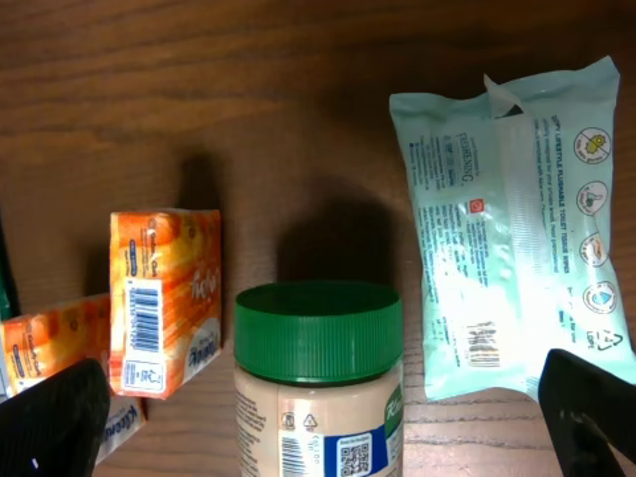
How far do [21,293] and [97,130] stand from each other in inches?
4.08

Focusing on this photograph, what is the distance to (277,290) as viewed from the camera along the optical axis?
0.589ft

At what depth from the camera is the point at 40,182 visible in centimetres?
23.2

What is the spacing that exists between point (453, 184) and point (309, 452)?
0.109 metres

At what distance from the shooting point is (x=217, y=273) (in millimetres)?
203

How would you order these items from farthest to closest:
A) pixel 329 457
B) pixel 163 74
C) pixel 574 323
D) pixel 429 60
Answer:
pixel 163 74, pixel 429 60, pixel 574 323, pixel 329 457

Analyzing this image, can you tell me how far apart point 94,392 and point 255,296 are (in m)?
0.084

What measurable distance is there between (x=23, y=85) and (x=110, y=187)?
76mm

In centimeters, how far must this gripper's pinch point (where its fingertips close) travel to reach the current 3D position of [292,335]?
4.7

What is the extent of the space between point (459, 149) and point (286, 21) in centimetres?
10.2

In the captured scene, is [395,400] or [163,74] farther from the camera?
[163,74]

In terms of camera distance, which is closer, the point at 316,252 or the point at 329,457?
the point at 329,457

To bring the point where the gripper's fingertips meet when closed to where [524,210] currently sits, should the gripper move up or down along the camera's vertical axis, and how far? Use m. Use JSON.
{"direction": "up", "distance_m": 0.045}

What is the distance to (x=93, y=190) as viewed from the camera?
0.226 metres

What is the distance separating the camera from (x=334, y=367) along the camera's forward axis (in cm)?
14.1

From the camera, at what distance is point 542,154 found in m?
0.155

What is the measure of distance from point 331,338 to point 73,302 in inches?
5.17

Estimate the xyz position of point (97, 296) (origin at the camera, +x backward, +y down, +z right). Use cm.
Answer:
(-21.4, 2.9, -11.1)

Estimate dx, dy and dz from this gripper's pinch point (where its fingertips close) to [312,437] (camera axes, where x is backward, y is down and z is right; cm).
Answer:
(-4.6, 3.1, -0.1)

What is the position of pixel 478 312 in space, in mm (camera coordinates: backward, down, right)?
(-172, 29, 64)

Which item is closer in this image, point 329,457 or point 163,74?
point 329,457

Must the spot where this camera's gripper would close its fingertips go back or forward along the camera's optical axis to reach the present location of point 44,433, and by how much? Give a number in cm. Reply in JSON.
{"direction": "back", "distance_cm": 2.0}

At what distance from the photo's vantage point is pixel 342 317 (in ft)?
0.462

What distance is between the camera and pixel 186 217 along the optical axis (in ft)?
0.580

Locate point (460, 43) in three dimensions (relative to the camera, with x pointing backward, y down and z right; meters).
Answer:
(-0.184, -0.084, 0.061)

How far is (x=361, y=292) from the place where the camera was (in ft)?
0.573

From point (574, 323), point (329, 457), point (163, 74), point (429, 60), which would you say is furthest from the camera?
point (163, 74)
